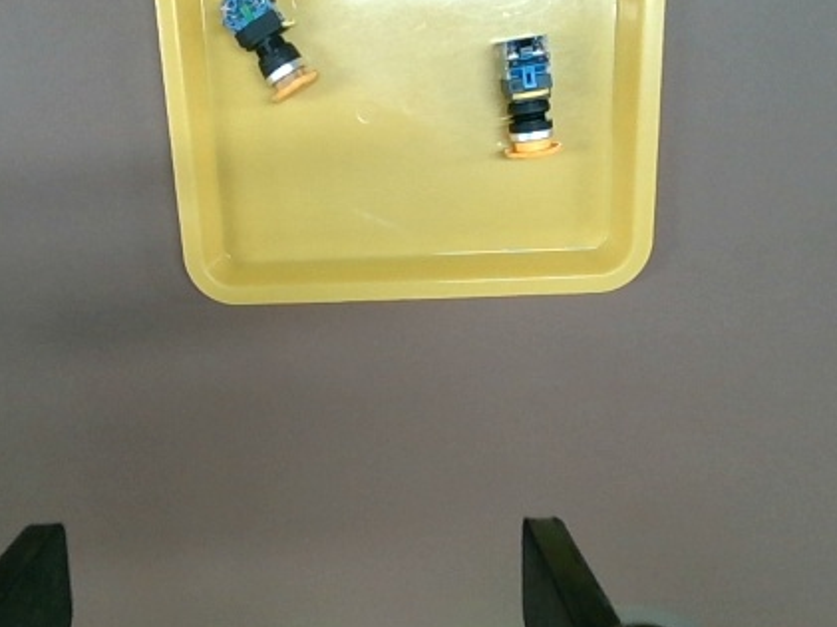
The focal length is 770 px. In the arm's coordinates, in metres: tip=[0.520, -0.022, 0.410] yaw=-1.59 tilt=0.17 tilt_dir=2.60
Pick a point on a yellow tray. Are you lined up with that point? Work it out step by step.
Yellow tray: at (362, 190)
Going straight down, the gripper lands at: (373, 190)
Error right in the image ≈ -0.007 m
Error up in the image ≈ 0.000 m
Image right, in the arm's axes = (cos(yaw), sin(yaw)) = (cos(-1.59), sin(-1.59)) = (-0.019, -1.000)
Image up, in the arm's axes = (-sin(yaw), cos(yaw)) = (1.000, -0.019)
Move = error right · image right + error up · image up = -0.007 · (-0.019, -1.000) + 0.000 · (1.000, -0.019) = (0.000, 0.007) m
Target = tip + move = (0.520, -0.022) + (0.000, 0.007) = (0.520, -0.015) m
Length of the move = √(0.000² + 0.007²) = 0.007 m
Lined up (within 0.02 m)? 0.007 < 0.02, so yes
